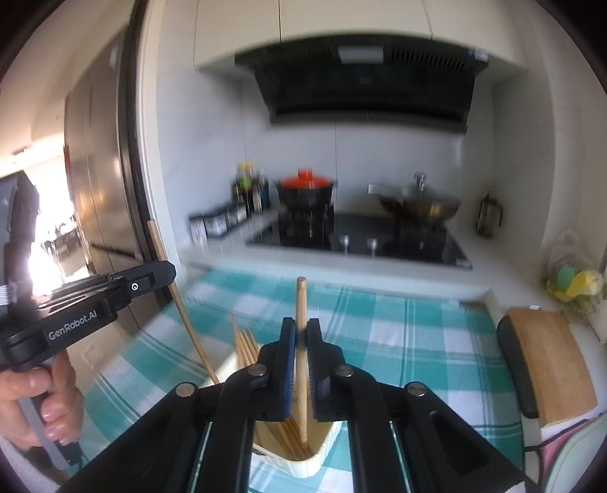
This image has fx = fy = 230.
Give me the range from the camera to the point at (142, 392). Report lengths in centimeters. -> ~33 centimeters
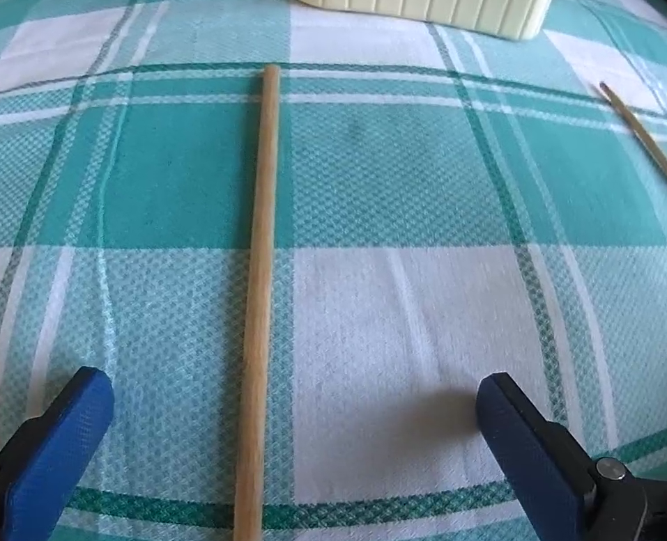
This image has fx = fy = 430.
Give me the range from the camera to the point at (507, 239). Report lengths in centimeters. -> ~14 centimeters
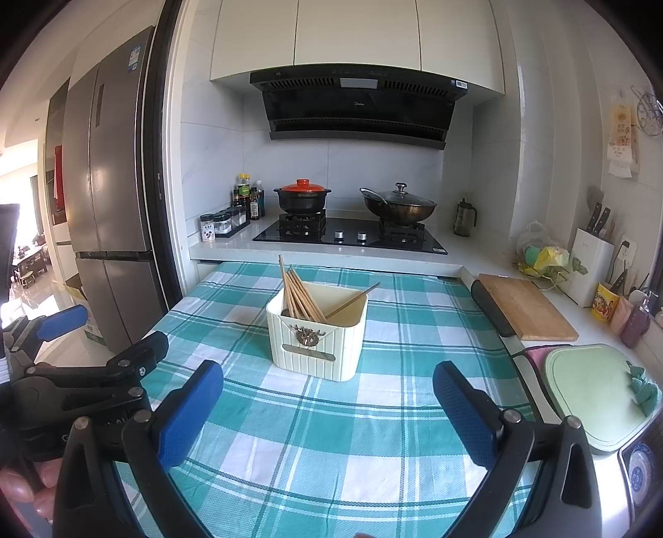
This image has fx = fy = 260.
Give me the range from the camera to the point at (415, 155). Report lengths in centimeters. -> ~115 centimeters
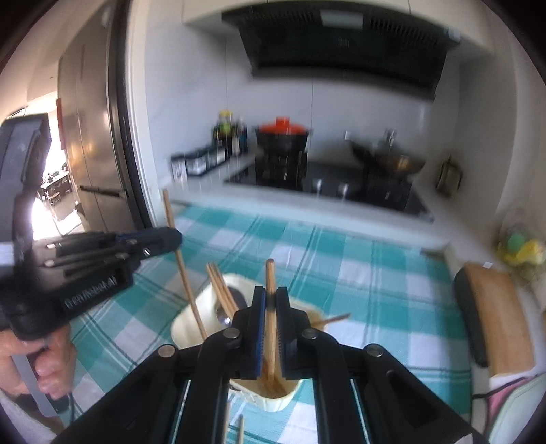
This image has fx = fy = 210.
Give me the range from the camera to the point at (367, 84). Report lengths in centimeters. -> ~73 centimeters
